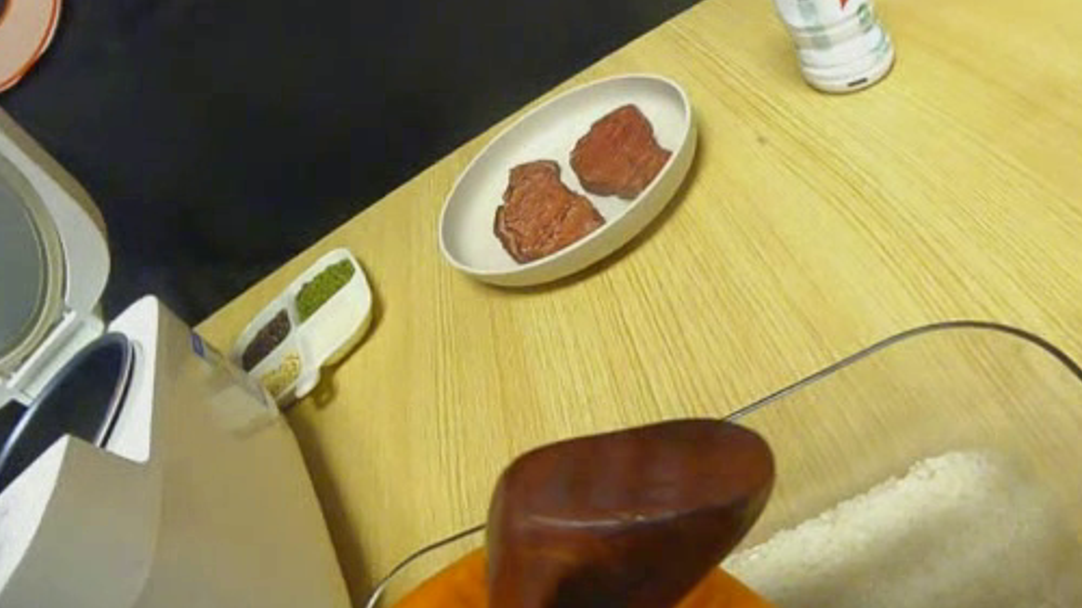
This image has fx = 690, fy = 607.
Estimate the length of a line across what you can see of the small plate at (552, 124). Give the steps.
Real size ≈ 20.9 cm
Edges: (446, 256), (691, 109)
Apparent size = √((691 − 446)² + (256 − 109)²) = 286 px
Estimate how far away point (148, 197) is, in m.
0.748
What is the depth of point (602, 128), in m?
0.524
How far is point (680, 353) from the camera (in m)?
0.344
